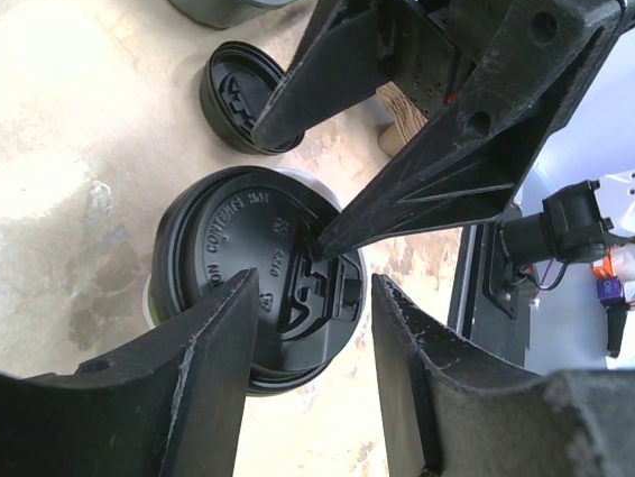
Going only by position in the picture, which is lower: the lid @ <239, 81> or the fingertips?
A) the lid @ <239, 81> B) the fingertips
B) the fingertips
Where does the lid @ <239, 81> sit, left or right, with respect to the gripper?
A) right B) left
B) left
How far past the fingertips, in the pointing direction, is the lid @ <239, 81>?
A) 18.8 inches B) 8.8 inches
B) 8.8 inches
